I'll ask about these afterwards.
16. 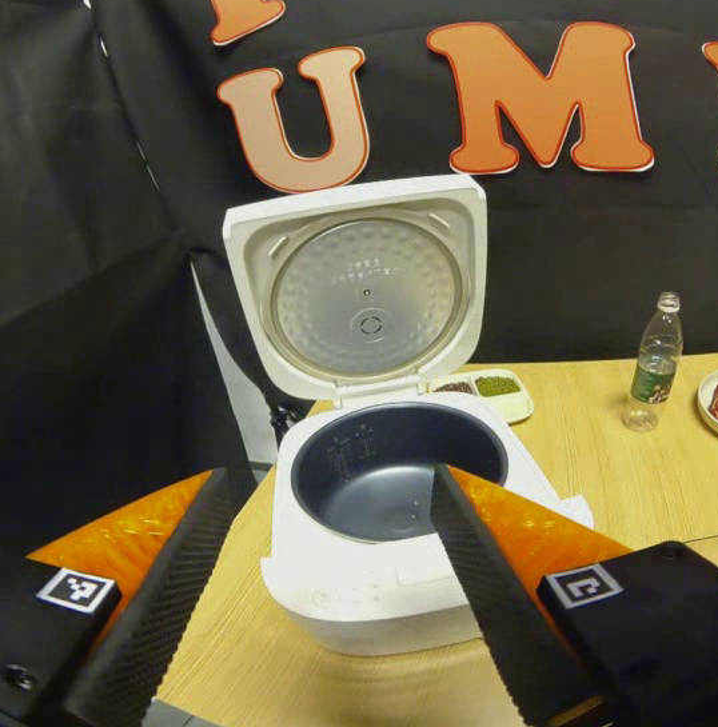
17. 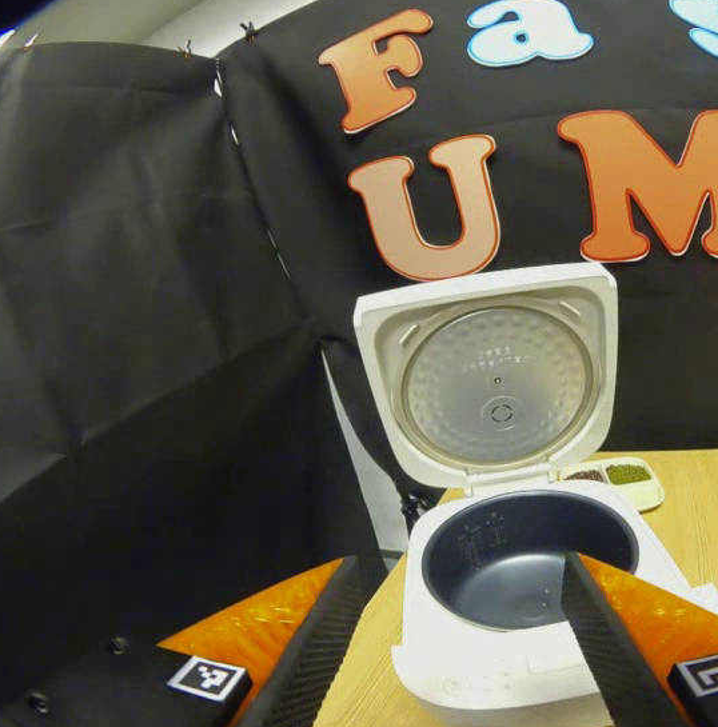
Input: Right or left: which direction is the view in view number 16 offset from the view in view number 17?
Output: right
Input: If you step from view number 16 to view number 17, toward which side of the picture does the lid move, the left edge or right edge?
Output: right edge
